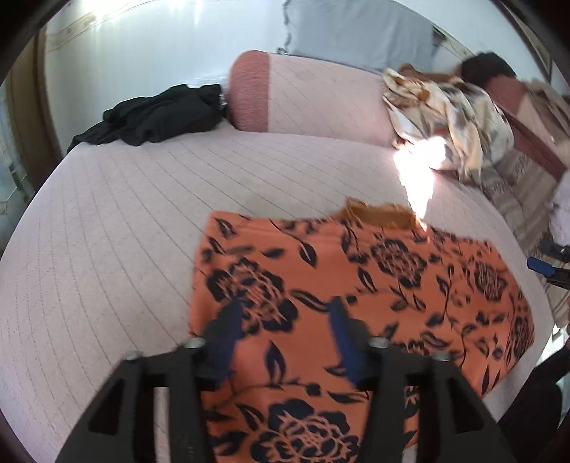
**Question:** Locate a pink quilted bed and estimate the distance from the camera (centimeters).
**Answer:** (124, 232), 23.8 centimetres

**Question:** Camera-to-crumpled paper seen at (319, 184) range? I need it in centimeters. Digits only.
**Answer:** not visible

**Question:** How far into the scene is point (229, 263), counting from the camera? I need it in centimeters. Digits only.
**Answer:** 19.4

